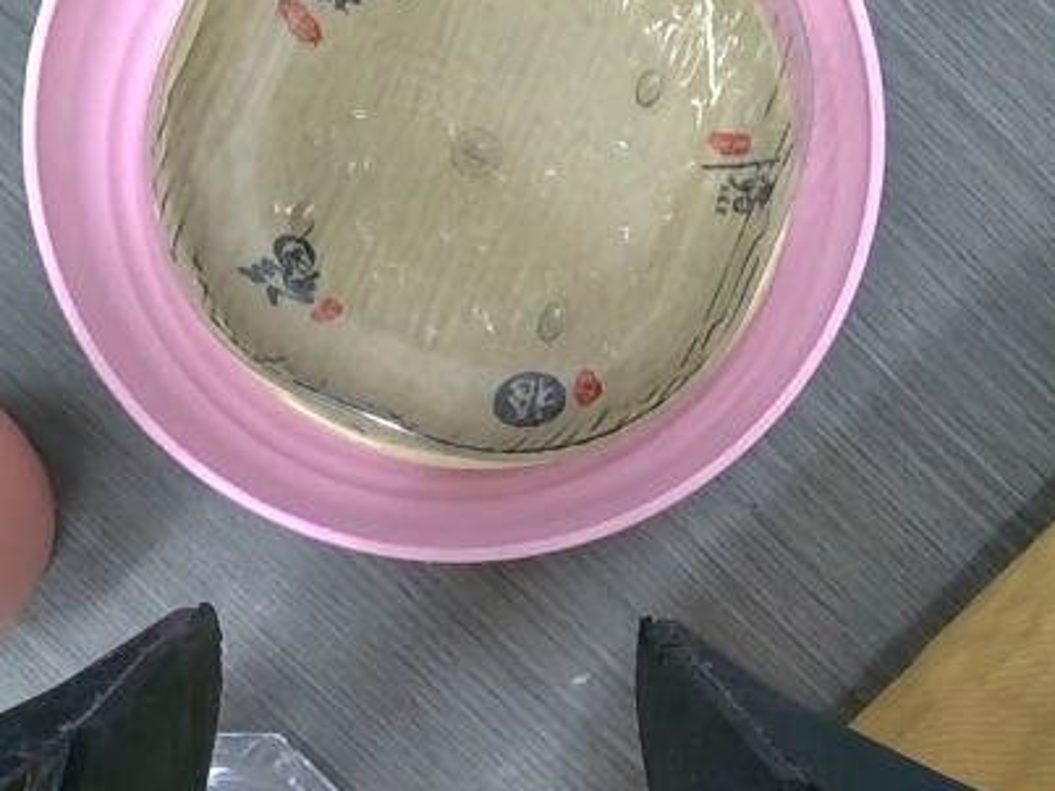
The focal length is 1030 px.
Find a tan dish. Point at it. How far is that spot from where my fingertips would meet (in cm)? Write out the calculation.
Where the fingertips would meet: at (424, 641), depth ≈ 14.9 cm
Tan dish: at (477, 132), depth ≈ 25.1 cm
Forward = object depth − fingertip depth = 25.1 − 14.9 = 10.2 cm
Right of the fingertips ≈ 1.1 cm
Down from the fingertips ≈ -11.2 cm
Distance = √(forward² + right² + down²) = √(10.2² + 1.1² + (-11.2)²) = 15.2 cm
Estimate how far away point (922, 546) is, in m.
0.265
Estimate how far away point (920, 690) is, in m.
0.232
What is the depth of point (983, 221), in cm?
26.4
